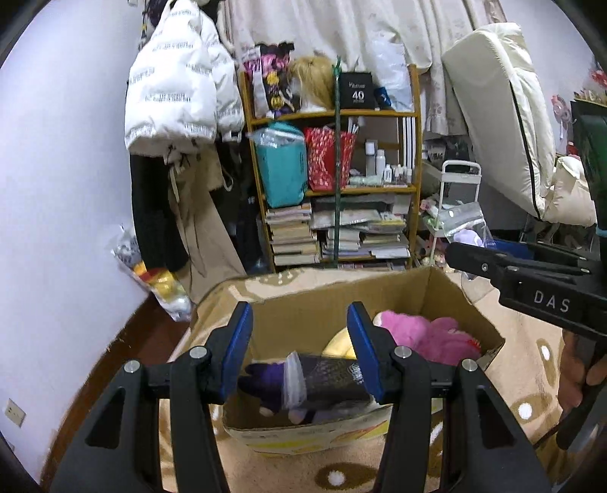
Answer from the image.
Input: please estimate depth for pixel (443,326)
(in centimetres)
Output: 18.6 cm
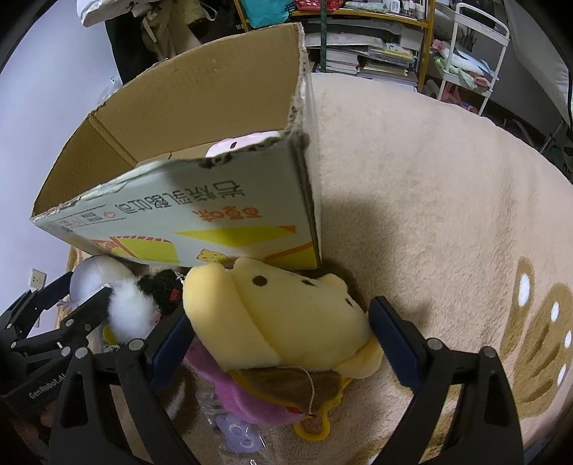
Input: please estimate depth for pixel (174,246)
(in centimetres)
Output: 11.2 cm
